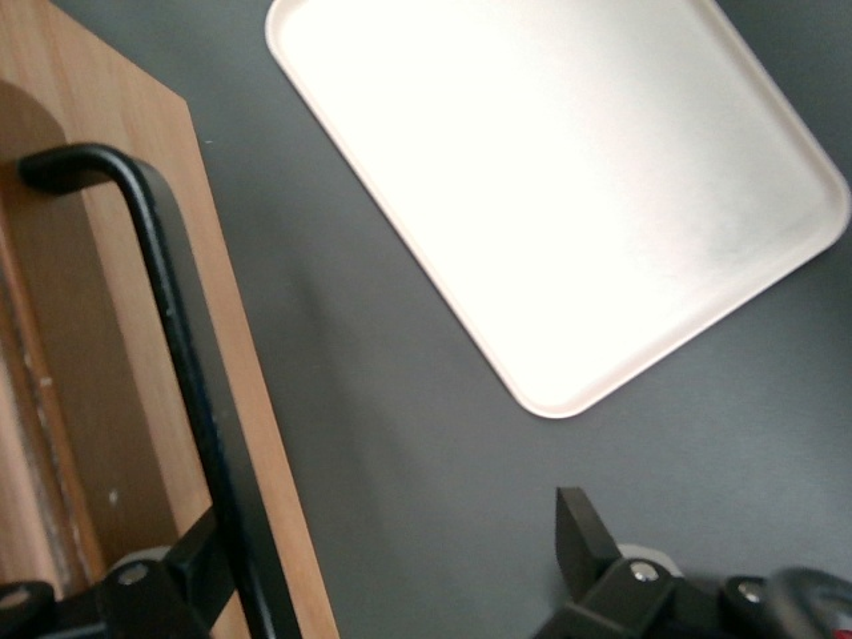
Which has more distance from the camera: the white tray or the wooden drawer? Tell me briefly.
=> The white tray lies farther out.
